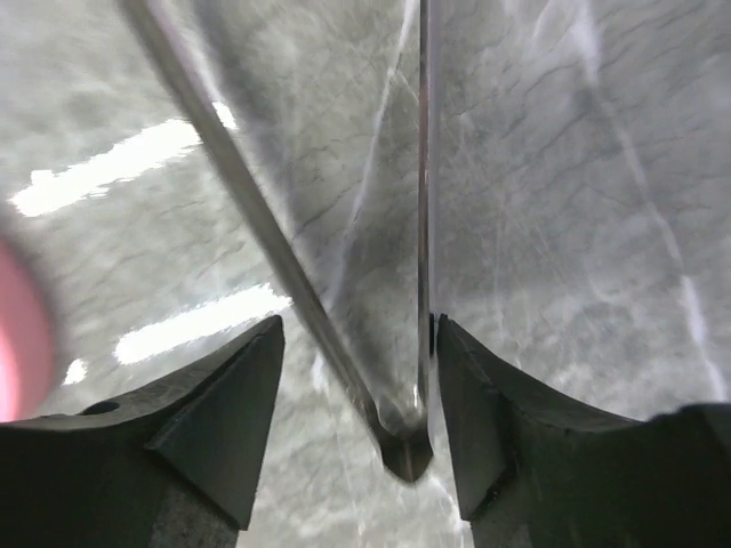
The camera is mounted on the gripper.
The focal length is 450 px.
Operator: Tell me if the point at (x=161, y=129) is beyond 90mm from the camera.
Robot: Yes
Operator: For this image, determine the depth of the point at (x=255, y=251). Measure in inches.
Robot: About 6.1in.
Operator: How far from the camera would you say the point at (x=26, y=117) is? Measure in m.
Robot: I'd say 0.137m.
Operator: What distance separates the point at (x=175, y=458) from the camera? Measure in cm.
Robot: I'd say 7.1cm.
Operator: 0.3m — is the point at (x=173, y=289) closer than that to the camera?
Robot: Yes
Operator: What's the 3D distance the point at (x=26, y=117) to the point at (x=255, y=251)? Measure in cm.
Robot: Approximately 8.0cm.
